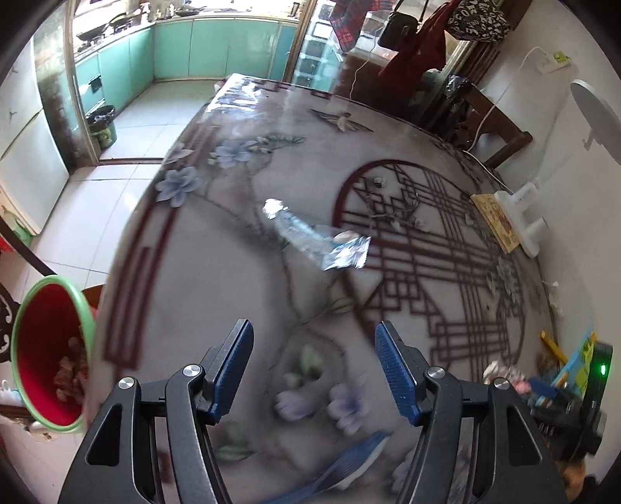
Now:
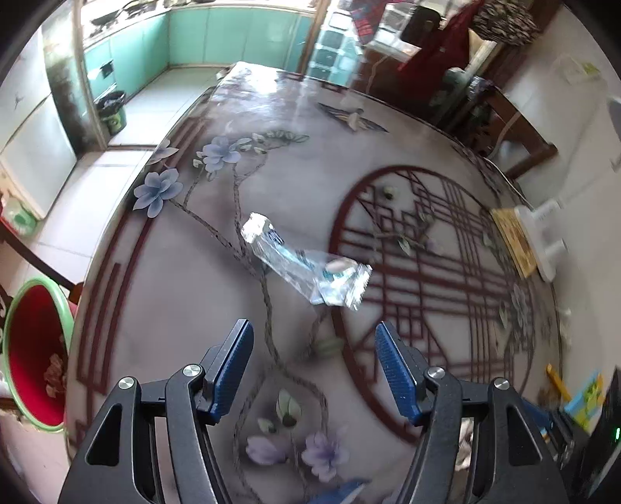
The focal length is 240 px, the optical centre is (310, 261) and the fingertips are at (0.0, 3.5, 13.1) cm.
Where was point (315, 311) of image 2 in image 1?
[327, 276]
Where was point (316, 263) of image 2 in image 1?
[325, 237]
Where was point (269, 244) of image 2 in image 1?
[285, 222]
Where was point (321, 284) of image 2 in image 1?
[330, 253]
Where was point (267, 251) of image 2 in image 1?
[284, 228]
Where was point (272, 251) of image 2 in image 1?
[288, 227]
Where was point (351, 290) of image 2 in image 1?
[356, 257]
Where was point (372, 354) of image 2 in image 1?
[377, 313]
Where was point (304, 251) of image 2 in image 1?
[316, 226]
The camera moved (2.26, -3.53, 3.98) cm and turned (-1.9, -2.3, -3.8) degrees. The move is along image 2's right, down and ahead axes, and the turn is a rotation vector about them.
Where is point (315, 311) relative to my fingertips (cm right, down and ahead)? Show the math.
Same point in image 1: (327, 276)
Lens distortion: small
Without the rotation = (327, 276) rotated by (1.9, 2.3, 3.8) degrees = (336, 269)
Shift in y = 269 - 311 = -42 px
Pixels from centre = 269 - 261 = 8 px
Depth = (focal length * move down - pixels from centre * move ahead) / shift = (240 * (-3.53) - 8 * 3.98) / (-42) = (-847.2 - 31.84) / (-42) = -879.04 / (-42) = 20.9 cm
Right of the camera = (x - centre x) * depth / focal length = (315 - 310) * 20.9 / 240 = 0.4 cm
Down from the camera = (y - centre y) * depth / focal length = (311 - 261) * 20.9 / 240 = 4.4 cm
From the fingertips = (right, down, depth) - fingertips = (0.4, 4.4, 20.9) - (0.0, 3.5, 13.1) = (0.4, 0.9, 7.8) cm
Would closing now pinch that exact spot? no
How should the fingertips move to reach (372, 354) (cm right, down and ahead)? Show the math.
Same point in image 1: (377, 313)
Lens distortion: too large to triangulate
Depth by eye: about 20.7 cm
Right of the camera: about 5.7 cm
Down from the camera: about 8.7 cm
From the fingertips = (right, down, depth) - fingertips = (5.7, 8.7, 20.7) - (0.0, 3.5, 13.1) = (5.7, 5.2, 7.6) cm
Would closing now pinch that exact spot? no
